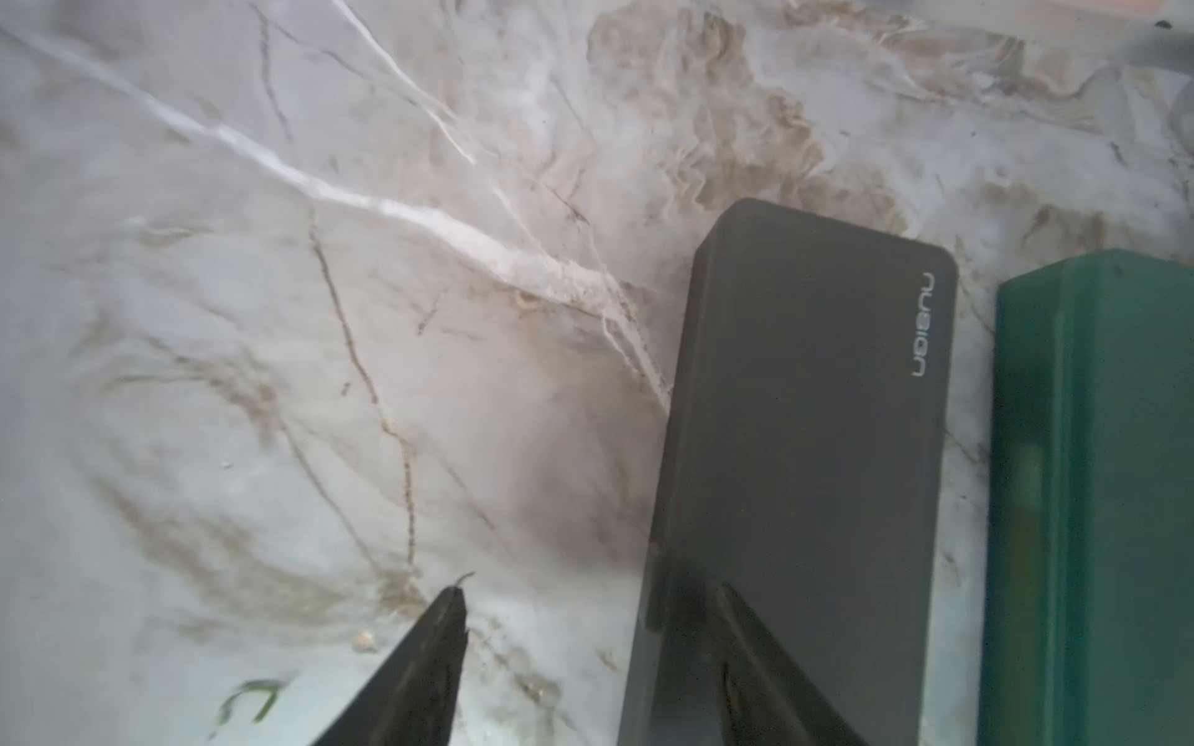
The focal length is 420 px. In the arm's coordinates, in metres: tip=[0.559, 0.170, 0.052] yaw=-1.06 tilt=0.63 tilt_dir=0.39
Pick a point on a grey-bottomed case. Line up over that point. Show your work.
Grey-bottomed case: at (806, 426)
Where the gripper would land: (583, 575)
Offset right in the picture ~ 0.054 m
Offset up in the picture ~ 0.039 m
Picture right, in the arm's axes = (cos(yaw), sin(yaw)) = (cos(-1.06), sin(-1.06)) = (0.489, -0.872)
Picture up, in the arm's axes = (-sin(yaw), cos(yaw)) = (0.872, 0.489)
Move = offset right * picture right + offset up * picture up = 0.054 * (0.489, -0.872) + 0.039 * (0.872, 0.489) = (0.060, -0.028) m
Target = tip + move = (0.559, 0.170) + (0.060, -0.028) = (0.619, 0.142) m
Distance to move = sqrt(0.060**2 + (-0.028)**2) = 0.066 m
Already lined up (within 0.02 m)? 0.066 >= 0.02, so no
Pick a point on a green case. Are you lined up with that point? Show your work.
Green case: at (1076, 490)
Where the gripper would land: (583, 575)
Offset right in the picture ~ 0.138 m
Offset up in the picture ~ 0.023 m
Picture right, in the arm's axes = (cos(yaw), sin(yaw)) = (cos(-1.06), sin(-1.06)) = (0.489, -0.872)
Picture up, in the arm's axes = (-sin(yaw), cos(yaw)) = (0.872, 0.489)
Move = offset right * picture right + offset up * picture up = 0.138 * (0.489, -0.872) + 0.023 * (0.872, 0.489) = (0.088, -0.109) m
Target = tip + move = (0.559, 0.170) + (0.088, -0.109) = (0.647, 0.061) m
Distance to move = sqrt(0.088**2 + (-0.109)**2) = 0.140 m
Lined up (within 0.02 m)? 0.140 >= 0.02, so no
